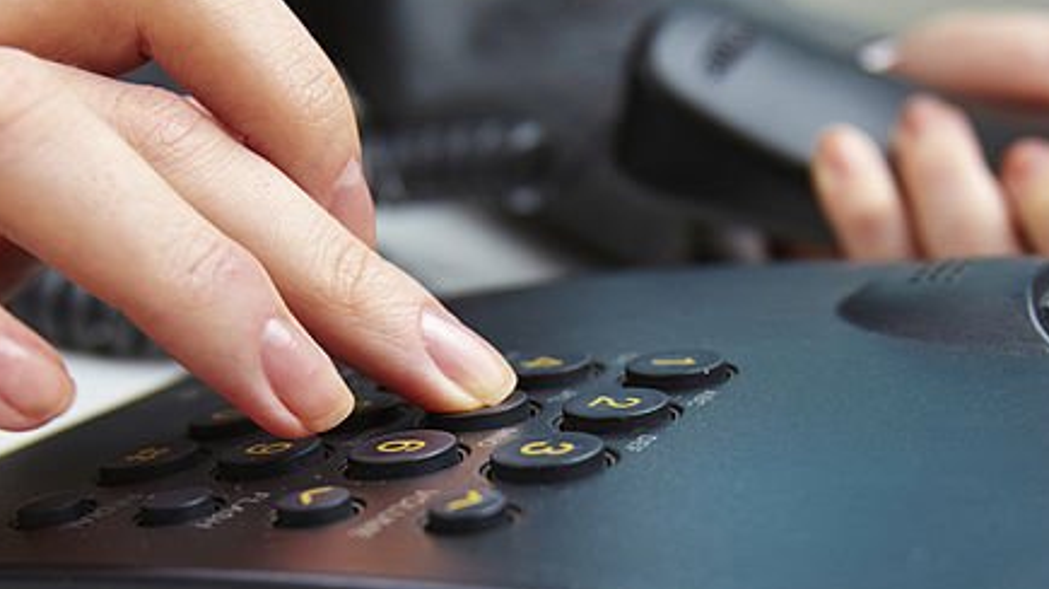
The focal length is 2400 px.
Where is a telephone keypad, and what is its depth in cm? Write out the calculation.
Location: (406, 450)
Endpoints: (15, 512), (731, 370)
Apparent span = √((731 - 15)² + (512 - 370)²) = 730 px
True span ≈ 7.9 cm
Depth = focal length × true span / apparent span = 2400 × 7.9 / 730 = 26.0 cm
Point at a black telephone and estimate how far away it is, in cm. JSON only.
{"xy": [707, 558], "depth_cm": 21.9}
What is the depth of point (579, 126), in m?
0.50
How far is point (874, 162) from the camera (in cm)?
41.6
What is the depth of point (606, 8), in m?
0.54
